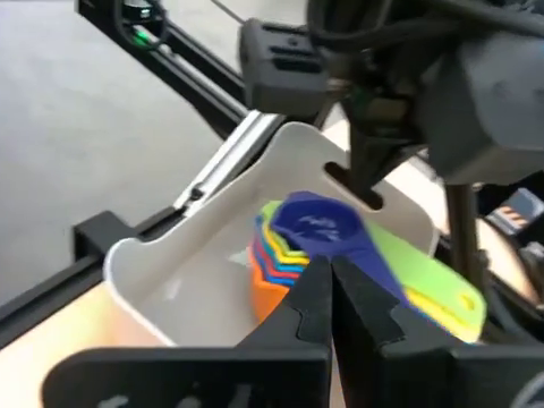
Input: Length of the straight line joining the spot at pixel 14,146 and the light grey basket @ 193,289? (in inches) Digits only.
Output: 52.0
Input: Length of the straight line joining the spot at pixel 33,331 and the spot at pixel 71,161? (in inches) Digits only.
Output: 49.5
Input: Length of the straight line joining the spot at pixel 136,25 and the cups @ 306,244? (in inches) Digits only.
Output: 13.4
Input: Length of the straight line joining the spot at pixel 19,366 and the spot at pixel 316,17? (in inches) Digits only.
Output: 9.0
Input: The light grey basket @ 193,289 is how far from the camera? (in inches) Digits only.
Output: 9.6
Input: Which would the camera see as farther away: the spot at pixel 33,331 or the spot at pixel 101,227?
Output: spot at pixel 101,227
